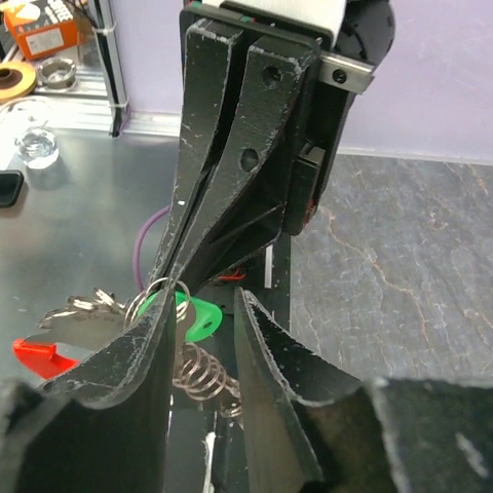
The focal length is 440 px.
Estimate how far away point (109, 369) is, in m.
0.083
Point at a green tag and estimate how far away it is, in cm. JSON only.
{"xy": [207, 323], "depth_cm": 21.0}
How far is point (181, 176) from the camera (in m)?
0.187
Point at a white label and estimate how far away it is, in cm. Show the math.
Location: (44, 41)
Endpoints: (29, 45), (61, 36)
Span in pixels = √((61 - 29)² + (45 - 36)²) = 33 px
Physical span ≈ 6.8 cm
Distance = focal length × physical span / span in pixels = 440 × 6.8 / 33 = 90.7 cm
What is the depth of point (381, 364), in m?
0.569
